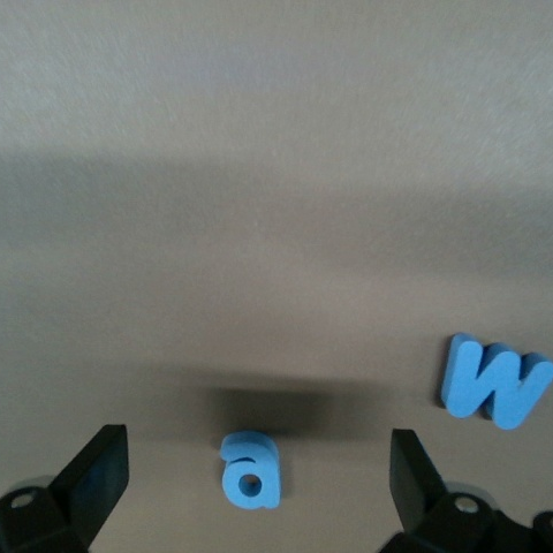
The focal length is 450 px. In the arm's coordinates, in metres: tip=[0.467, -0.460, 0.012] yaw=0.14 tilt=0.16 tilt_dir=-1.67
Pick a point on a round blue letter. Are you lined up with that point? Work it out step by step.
Round blue letter: at (251, 470)
Going straight down, the gripper lands at: (265, 419)
Error right in the image ~ -0.006 m
Error up in the image ~ -0.020 m
Image right, in the arm's axes = (cos(yaw), sin(yaw)) = (cos(0.14), sin(0.14)) = (0.990, 0.140)
Image up, in the arm's axes = (-sin(yaw), cos(yaw)) = (-0.140, 0.990)
Move = error right * image right + error up * image up = -0.006 * (0.990, 0.140) + (-0.020) * (-0.140, 0.990) = (-0.003, -0.021) m
Goal = tip + move = (0.467, -0.460) + (-0.003, -0.021) = (0.464, -0.481) m
Length of the move = sqrt((-0.003)**2 + (-0.021)**2) = 0.021 m
Lined up (within 0.02 m)? 0.021 >= 0.02, so no
